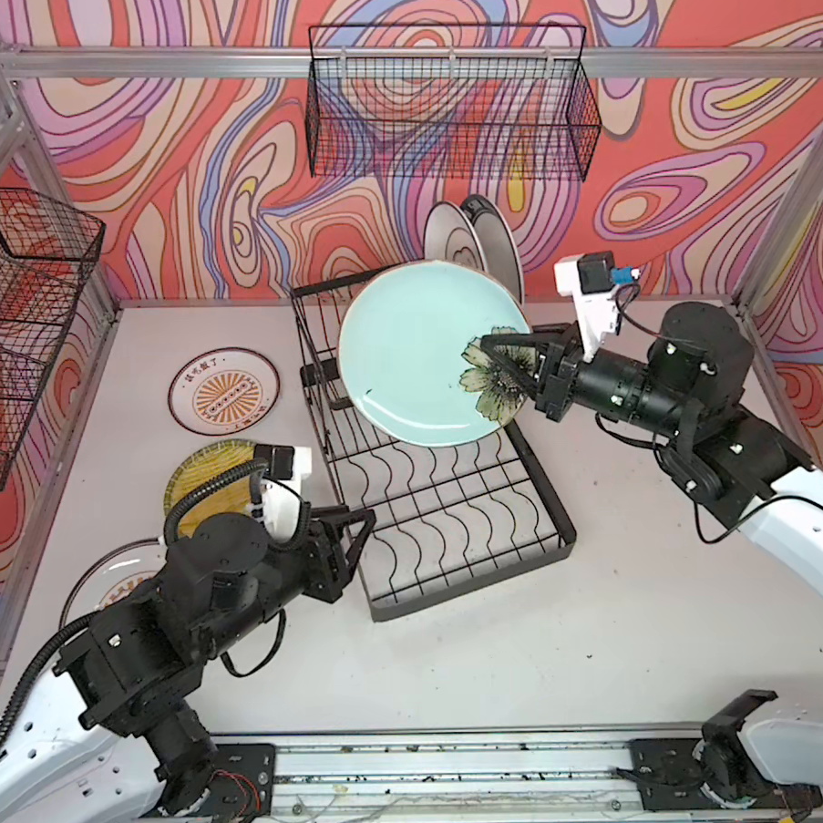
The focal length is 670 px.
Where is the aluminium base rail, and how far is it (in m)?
(507, 807), 0.744 m
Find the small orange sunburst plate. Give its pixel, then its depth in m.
(219, 391), 1.098 m
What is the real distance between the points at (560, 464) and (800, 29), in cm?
68.0
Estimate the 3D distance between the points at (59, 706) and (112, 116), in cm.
81.8
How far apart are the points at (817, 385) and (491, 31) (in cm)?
74.7
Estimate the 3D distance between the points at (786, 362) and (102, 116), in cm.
118.2
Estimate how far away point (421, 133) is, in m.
1.02
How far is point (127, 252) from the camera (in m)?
1.19
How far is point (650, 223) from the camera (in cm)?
114.7
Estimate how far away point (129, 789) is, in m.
0.60
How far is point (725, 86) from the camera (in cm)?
96.5
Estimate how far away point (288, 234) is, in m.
1.16
